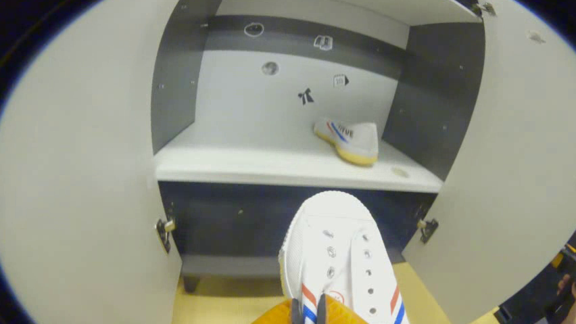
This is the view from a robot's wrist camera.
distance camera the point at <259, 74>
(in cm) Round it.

39 cm

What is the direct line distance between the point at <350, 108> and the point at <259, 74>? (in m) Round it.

0.21 m

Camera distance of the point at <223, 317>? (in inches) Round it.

9 in

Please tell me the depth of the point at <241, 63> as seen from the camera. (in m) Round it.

0.37 m

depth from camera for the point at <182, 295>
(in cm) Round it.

26 cm

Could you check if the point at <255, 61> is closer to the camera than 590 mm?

Yep

